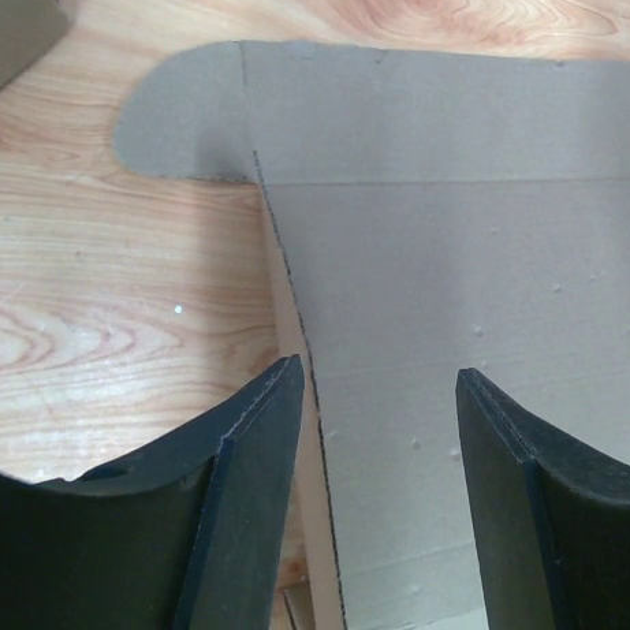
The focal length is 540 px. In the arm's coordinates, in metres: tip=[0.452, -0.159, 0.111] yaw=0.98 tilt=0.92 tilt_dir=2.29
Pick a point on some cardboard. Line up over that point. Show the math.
Cardboard: pixel (500, 216)
Going straight down, the gripper lands at: (315, 349)
Gap right in the image ~ 0.093 m
Gap up in the image ~ 0.066 m
Image right, in the arm's axes = (cos(yaw), sin(yaw)) = (cos(0.98), sin(0.98)) = (0.557, 0.830)
Image up, in the arm's axes = (-sin(yaw), cos(yaw)) = (-0.830, 0.557)
Move = gap right * image right + gap up * image up = 0.093 * (0.557, 0.830) + 0.066 * (-0.830, 0.557) = (-0.003, 0.114) m
Goal = tip + move = (0.452, -0.159) + (-0.003, 0.114) = (0.449, -0.045) m
Distance to move = sqrt((-0.003)**2 + 0.114**2) = 0.114 m
Lined up before moving (within 0.02 m)? 0.114 >= 0.02, so no
